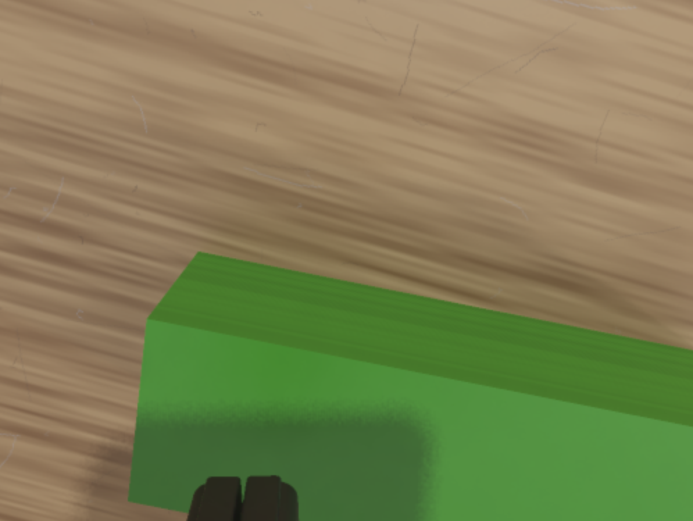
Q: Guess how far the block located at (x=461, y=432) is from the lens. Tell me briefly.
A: Looks like 125 mm.
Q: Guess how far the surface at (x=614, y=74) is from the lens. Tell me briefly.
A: Looks like 144 mm.
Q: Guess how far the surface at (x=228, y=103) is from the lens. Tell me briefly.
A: Looks like 147 mm.
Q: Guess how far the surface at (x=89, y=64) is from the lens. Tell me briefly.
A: Looks like 145 mm.
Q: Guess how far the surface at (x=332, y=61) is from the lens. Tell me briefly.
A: Looks like 144 mm.
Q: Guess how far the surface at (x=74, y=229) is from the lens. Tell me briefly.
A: Looks like 157 mm.
